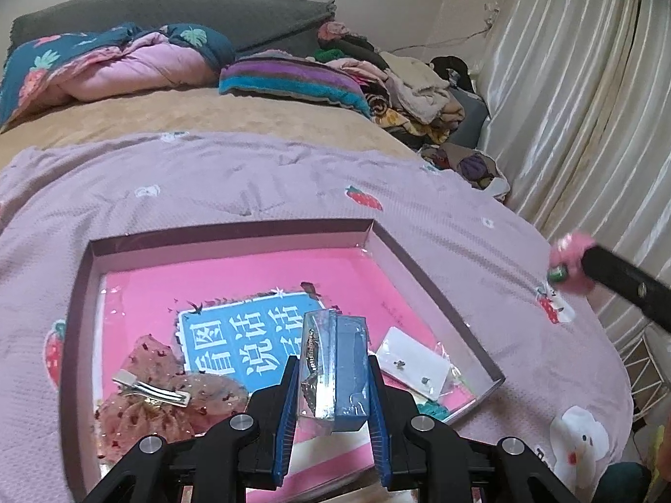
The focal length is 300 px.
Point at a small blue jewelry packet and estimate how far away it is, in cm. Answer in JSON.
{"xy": [335, 341], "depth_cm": 11.0}
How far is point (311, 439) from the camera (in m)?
0.181
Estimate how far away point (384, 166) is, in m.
0.595
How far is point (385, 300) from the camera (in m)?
0.300
